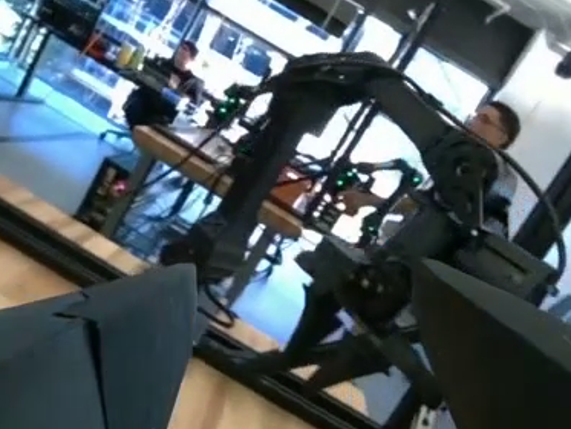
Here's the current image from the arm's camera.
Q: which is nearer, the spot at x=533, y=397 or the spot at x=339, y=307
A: spot at x=533, y=397
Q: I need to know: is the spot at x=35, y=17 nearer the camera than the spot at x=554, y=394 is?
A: no
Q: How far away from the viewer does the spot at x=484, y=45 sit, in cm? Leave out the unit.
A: 466.2
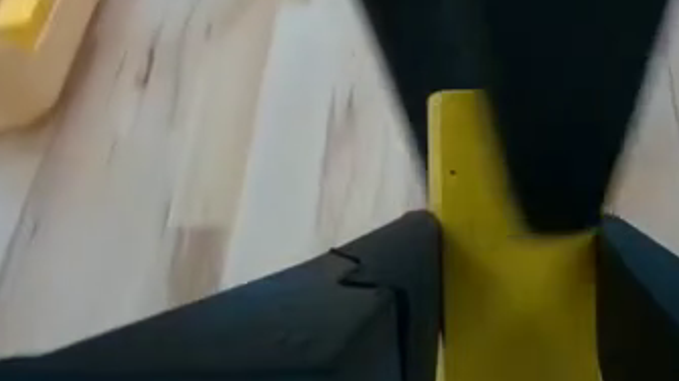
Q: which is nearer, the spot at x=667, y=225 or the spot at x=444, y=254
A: spot at x=444, y=254
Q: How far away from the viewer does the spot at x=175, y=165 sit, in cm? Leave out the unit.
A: 37.6
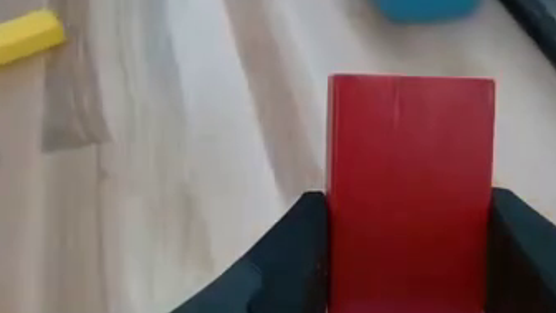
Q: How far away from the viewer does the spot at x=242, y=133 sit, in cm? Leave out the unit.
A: 35.0
